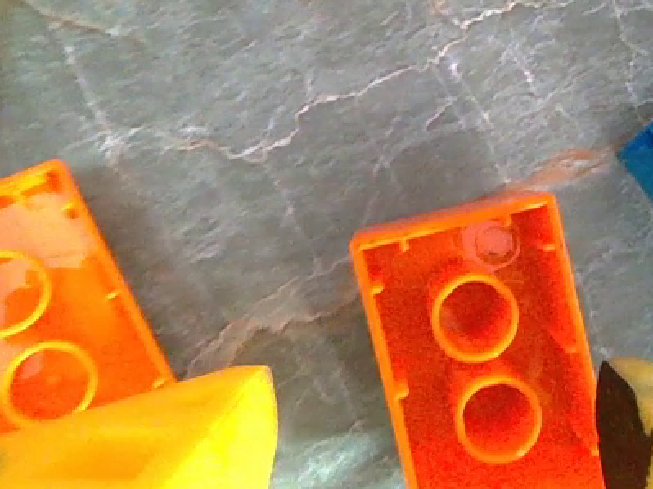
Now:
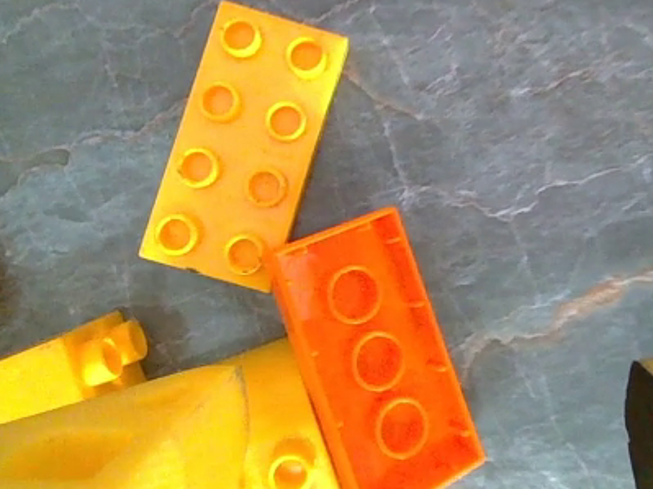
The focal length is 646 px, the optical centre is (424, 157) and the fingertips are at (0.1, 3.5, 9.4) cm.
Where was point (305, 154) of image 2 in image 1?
out of view
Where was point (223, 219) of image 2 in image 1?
out of view
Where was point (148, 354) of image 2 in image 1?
out of view
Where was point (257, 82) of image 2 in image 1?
out of view
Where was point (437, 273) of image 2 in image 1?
[166, 246]
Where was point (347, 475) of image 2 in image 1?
out of view
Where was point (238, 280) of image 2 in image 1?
out of view
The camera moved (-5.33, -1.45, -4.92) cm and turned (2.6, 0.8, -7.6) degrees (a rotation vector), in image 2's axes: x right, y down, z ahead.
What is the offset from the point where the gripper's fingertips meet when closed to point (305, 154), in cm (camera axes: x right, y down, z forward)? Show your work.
Same point in image 1: out of view, so can't triangulate
Estimated depth ≈ 15.2 cm
Right of the camera = (x - centre x) * depth / focal length = (305 - 424) * 15.2 / 646 = -2.8 cm
Down from the camera = (y - centre y) * depth / focal length = (154 - 157) * 15.2 / 646 = -0.1 cm
Offset = (right, down, depth) - fingertips = (-2.8, -0.1, 15.2) - (0.1, 3.5, 9.4) = (-2.9, -3.6, 5.8) cm
Is that point where the fingertips would close? no
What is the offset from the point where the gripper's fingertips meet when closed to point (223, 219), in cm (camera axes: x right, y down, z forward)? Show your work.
Same point in image 1: out of view, so can't triangulate
Estimated depth ≈ 14.9 cm
Right of the camera = (x - centre x) * depth / focal length = (223 - 424) * 14.9 / 646 = -4.6 cm
Down from the camera = (y - centre y) * depth / focal length = (219 - 157) * 14.9 / 646 = 1.4 cm
Offset = (right, down, depth) - fingertips = (-4.6, 1.4, 14.9) - (0.1, 3.5, 9.4) = (-4.7, -2.1, 5.5) cm
Is that point where the fingertips would close? no
